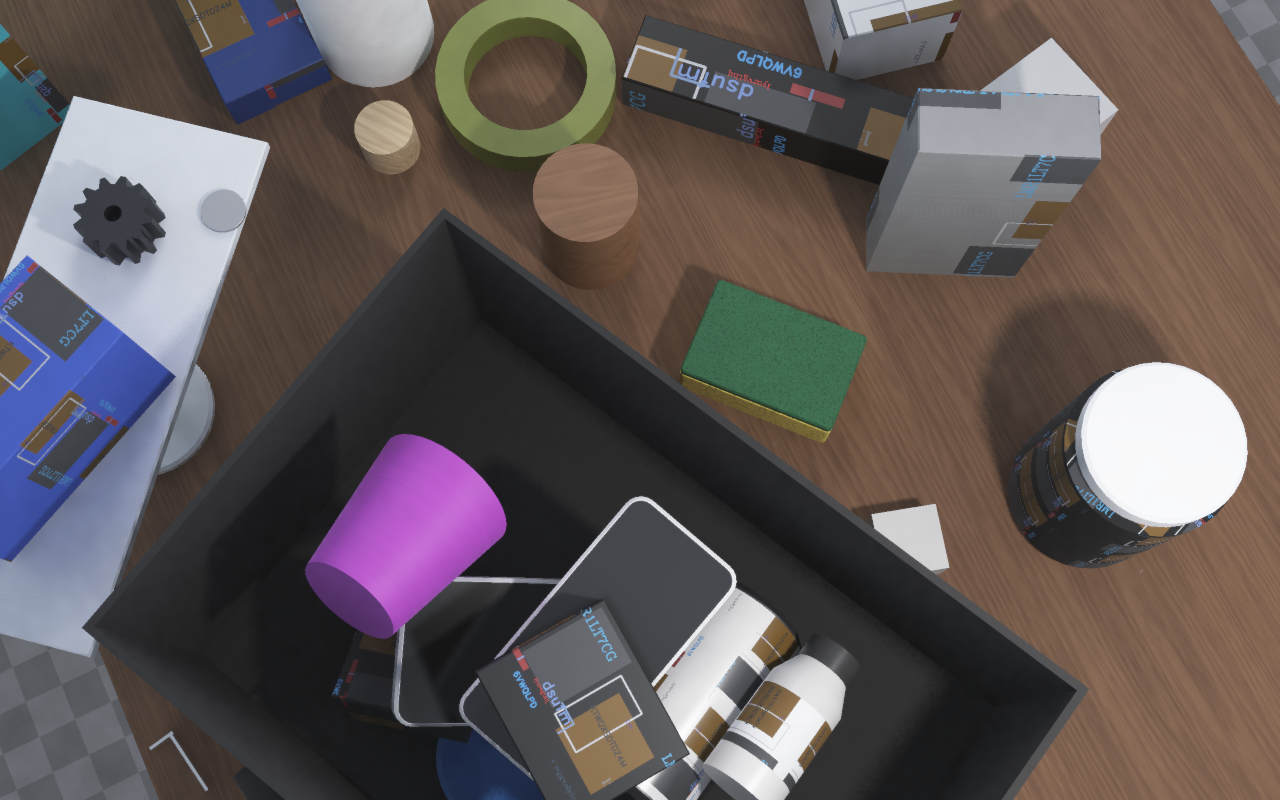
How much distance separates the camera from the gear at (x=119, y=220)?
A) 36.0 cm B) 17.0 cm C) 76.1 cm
C
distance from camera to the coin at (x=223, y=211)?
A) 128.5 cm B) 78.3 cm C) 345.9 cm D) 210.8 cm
B
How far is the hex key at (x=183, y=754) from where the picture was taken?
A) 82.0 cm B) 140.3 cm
A
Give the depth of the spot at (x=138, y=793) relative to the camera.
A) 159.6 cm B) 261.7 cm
A
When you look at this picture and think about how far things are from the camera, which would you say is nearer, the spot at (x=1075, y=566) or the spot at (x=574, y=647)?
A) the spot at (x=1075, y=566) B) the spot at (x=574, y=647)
B
